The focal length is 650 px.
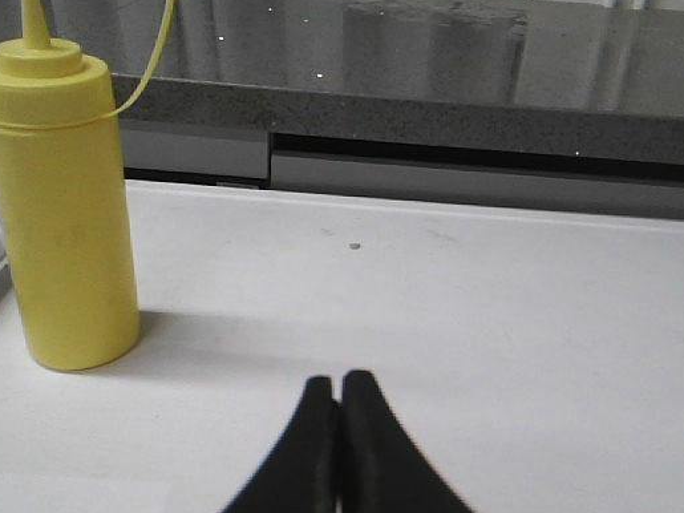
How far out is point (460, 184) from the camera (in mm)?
591

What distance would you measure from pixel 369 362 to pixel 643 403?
156 mm

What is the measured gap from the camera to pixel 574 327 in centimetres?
43.7

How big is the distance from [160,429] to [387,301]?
0.179 m

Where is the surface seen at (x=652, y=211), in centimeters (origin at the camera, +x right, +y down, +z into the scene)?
(28.0, -4.0, 59.4)

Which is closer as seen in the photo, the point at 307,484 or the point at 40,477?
the point at 307,484

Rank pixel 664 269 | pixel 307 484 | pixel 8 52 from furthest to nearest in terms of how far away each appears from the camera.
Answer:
pixel 664 269 → pixel 8 52 → pixel 307 484

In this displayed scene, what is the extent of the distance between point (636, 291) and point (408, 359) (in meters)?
0.196

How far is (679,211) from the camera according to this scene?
593mm

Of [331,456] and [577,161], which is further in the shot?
[577,161]

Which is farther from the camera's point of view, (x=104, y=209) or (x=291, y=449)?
(x=104, y=209)

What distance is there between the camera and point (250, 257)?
0.492 m

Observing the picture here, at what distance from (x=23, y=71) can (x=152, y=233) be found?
231mm

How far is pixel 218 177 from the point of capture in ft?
1.982

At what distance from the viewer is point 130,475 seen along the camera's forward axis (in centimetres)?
31.1

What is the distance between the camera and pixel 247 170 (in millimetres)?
599

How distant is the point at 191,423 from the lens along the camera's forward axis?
1.121ft

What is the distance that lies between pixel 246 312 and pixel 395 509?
36.0 cm

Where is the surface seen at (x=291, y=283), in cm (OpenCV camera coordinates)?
(-3.6, 1.9, 46.3)

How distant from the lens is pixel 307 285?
46.2 centimetres

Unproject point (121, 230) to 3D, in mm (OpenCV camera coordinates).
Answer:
(-117, -14, 346)

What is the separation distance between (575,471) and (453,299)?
154 millimetres

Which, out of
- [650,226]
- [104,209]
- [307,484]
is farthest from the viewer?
[650,226]
